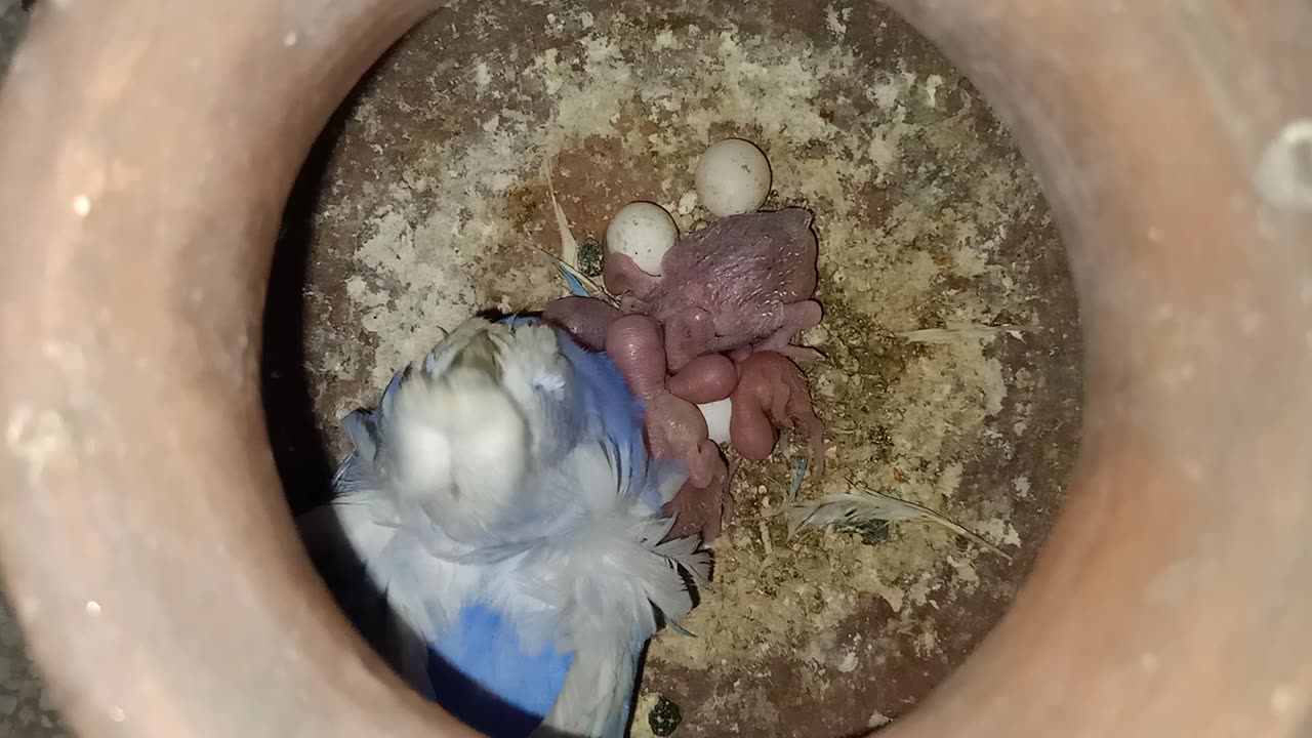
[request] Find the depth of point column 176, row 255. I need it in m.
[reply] Roughly 0.222 meters.
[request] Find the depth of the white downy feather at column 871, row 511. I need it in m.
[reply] Roughly 0.317 meters.
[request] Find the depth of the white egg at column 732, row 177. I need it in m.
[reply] Roughly 0.306 meters.
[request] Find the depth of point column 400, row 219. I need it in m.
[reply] Roughly 0.319 meters.
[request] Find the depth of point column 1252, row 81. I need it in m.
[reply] Roughly 0.214 meters.
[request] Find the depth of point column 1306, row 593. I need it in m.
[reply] Roughly 0.210 meters.
